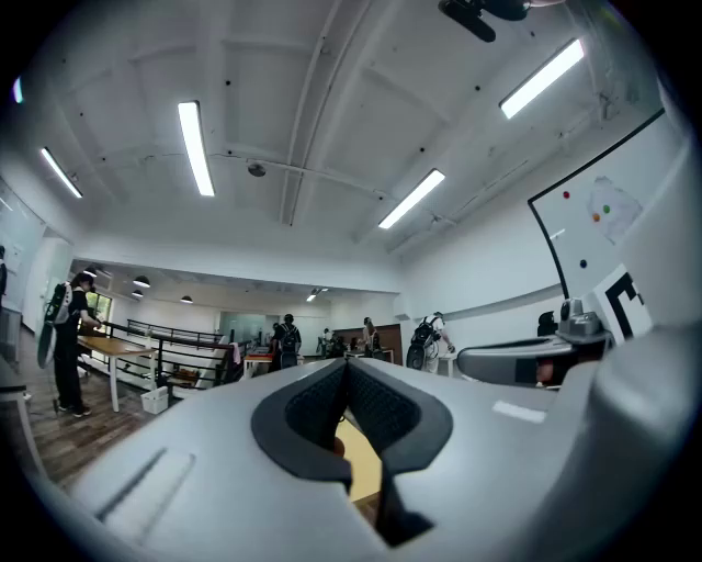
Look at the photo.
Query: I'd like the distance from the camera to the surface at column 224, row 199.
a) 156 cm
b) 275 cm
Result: b
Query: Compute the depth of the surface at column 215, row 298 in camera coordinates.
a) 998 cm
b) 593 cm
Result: b
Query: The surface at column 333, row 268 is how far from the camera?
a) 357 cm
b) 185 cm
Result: a
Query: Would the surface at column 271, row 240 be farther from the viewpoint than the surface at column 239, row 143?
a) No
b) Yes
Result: b
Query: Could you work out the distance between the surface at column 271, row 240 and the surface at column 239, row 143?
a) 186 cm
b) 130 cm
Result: a
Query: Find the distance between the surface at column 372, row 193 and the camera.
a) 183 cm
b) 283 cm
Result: b
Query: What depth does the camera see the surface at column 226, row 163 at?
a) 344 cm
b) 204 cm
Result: b
